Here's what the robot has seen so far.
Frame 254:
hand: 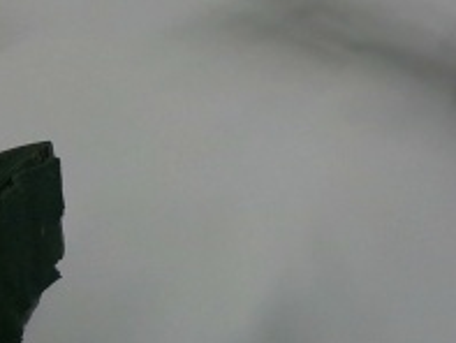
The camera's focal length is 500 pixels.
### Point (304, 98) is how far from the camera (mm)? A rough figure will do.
~304mm

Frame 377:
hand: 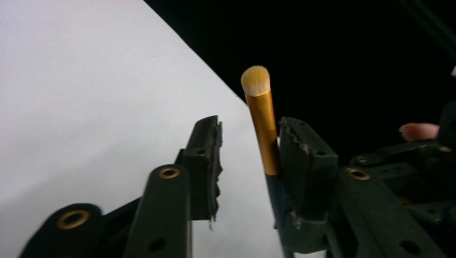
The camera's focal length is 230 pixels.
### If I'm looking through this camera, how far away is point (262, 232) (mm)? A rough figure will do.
~274mm

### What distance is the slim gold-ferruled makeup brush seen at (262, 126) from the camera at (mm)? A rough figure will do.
~86mm

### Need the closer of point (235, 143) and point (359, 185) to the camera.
point (359, 185)

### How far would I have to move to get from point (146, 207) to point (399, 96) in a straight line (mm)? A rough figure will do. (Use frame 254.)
~198mm

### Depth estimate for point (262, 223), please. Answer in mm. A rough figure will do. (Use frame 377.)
~283mm

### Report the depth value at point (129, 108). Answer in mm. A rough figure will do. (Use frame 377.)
~265mm

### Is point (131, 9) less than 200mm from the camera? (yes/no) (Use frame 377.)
no

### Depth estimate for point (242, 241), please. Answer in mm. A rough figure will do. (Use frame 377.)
~250mm

